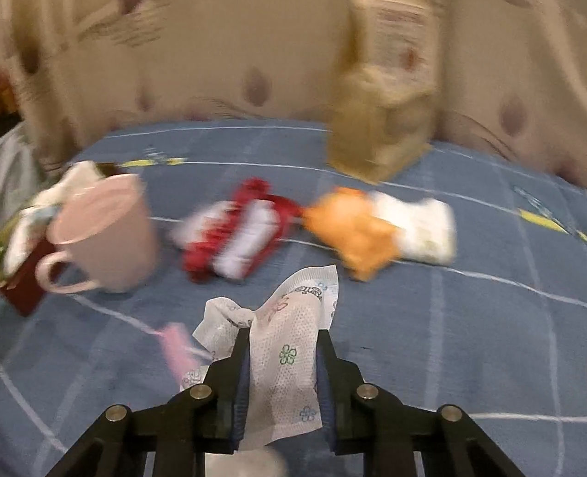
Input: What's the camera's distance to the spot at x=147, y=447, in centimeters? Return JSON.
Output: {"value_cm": 5.6}
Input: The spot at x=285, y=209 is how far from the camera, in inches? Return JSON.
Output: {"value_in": 10.1}
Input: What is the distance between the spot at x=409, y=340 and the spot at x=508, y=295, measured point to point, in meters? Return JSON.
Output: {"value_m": 0.115}
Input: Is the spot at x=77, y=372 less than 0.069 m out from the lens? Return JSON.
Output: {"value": false}
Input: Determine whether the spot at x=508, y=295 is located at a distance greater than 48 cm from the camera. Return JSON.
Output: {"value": false}
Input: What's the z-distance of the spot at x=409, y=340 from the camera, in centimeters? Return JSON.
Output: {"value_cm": 18.1}
